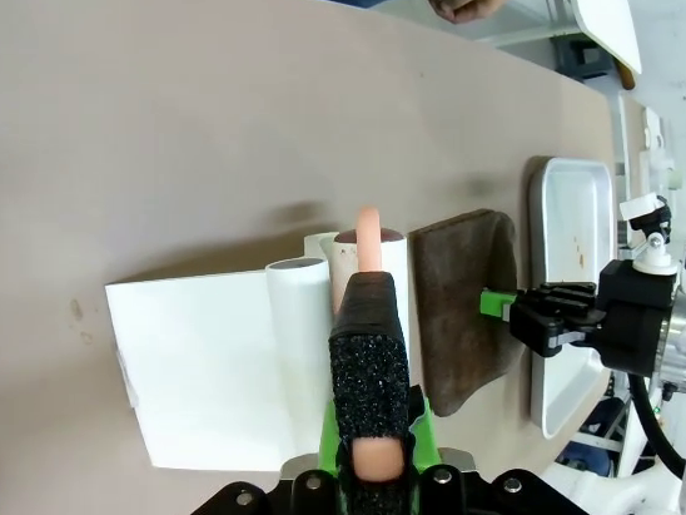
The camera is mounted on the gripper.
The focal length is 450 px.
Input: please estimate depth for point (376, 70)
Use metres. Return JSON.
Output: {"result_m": 0.318}
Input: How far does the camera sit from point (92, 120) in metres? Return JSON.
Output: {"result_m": 0.192}
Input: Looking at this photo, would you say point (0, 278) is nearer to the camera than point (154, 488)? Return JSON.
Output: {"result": true}
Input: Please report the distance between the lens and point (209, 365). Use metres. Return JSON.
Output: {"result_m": 0.201}
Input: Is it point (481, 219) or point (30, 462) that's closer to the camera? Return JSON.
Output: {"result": "point (30, 462)"}
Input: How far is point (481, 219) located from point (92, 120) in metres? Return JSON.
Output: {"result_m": 0.328}
